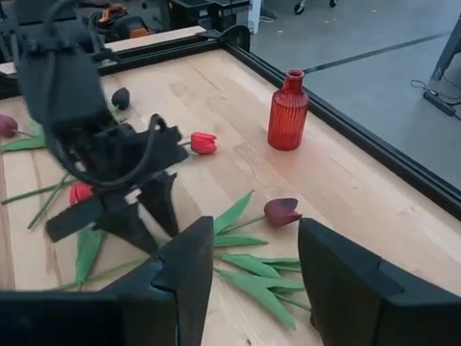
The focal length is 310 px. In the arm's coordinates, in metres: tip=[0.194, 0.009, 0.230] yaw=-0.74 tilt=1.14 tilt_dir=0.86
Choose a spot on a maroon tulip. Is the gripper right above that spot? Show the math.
Maroon tulip: at (282, 210)
Spot straight below the gripper: below the picture
Error right in the picture: about 0.046 m
Error up in the picture: about 0.183 m
Picture right, in the arm's axes = (cos(yaw), sin(yaw)) = (cos(-0.74), sin(-0.74)) = (0.738, -0.674)
Picture up, in the arm's axes = (-sin(yaw), cos(yaw)) = (0.674, 0.738)
Move = error right * picture right + error up * picture up = 0.046 * (0.738, -0.674) + 0.183 * (0.674, 0.738) = (0.157, 0.104) m
Goal = tip + move = (0.194, 0.009) + (0.157, 0.104) = (0.351, 0.113) m
Distance to move = sqrt(0.157^2 + 0.104^2) = 0.188 m
Lined up (within 0.02 m)? 0.188 >= 0.02, so no
